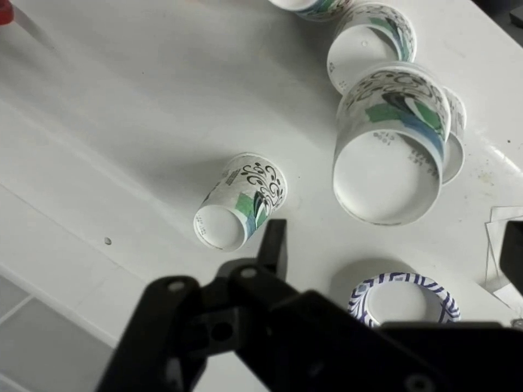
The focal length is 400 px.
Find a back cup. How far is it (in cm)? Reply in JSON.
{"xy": [241, 202], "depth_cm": 42.5}
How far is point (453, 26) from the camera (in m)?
0.399
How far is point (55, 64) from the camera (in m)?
0.498
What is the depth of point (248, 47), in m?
0.444
